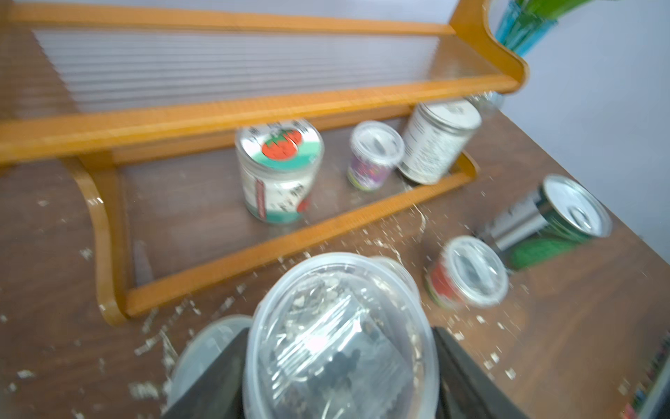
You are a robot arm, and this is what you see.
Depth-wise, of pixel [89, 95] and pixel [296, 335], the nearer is pixel [296, 335].
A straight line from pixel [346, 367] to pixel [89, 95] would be 20.2 cm long.
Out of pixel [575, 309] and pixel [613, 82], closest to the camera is pixel [575, 309].
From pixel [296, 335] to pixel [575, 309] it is 43.7 cm.
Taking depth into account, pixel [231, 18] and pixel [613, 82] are 70.8 cm apart.
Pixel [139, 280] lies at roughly 22.8 cm from the camera.
